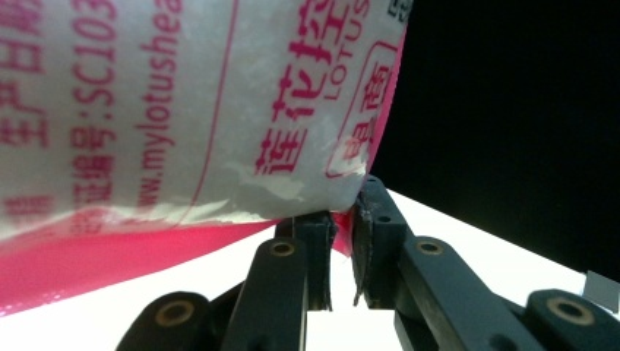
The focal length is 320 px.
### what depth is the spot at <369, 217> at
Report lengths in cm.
7.8 cm

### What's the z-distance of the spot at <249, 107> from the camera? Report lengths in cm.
5.4 cm

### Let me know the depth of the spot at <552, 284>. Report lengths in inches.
9.4 in

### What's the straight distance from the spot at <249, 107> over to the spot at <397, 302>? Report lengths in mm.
57 mm

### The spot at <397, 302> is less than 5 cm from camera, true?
no

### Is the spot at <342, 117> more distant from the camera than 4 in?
no

